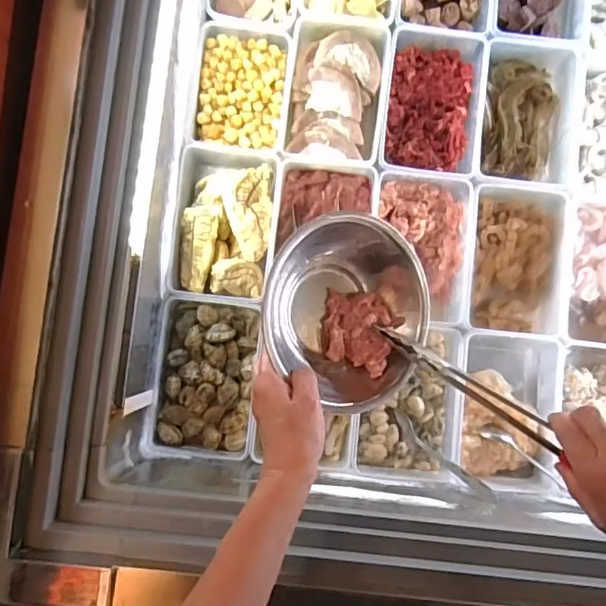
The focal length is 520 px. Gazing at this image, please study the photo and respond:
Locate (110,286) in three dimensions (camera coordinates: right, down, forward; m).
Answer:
(-0.176, -0.015, 0.484)

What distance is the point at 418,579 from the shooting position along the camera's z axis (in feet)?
1.492

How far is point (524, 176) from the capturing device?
70.9 cm

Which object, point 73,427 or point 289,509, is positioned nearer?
point 289,509

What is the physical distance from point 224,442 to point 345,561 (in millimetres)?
235

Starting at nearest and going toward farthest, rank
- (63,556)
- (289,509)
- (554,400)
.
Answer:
1. (289,509)
2. (63,556)
3. (554,400)

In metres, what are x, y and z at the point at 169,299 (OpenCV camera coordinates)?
(-0.160, -0.004, 0.631)

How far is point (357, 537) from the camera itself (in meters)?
0.480

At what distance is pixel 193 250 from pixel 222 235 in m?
0.041

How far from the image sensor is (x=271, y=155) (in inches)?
26.24

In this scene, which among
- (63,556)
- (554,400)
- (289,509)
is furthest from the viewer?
(554,400)

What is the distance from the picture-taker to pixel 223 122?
685mm

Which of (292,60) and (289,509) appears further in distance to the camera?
(292,60)

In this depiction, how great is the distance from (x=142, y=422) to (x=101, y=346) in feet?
0.510

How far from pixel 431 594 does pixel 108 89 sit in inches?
20.68

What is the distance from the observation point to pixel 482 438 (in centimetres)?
66.0

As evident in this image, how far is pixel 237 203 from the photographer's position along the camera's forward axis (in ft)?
2.120

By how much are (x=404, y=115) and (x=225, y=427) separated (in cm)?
46.2

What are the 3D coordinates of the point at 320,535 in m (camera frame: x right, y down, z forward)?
(0.016, 0.210, 0.472)

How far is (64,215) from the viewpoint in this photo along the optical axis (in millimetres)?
447

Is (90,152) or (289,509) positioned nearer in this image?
(289,509)

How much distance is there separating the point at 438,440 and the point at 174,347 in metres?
0.353

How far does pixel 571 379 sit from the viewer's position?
0.661 meters
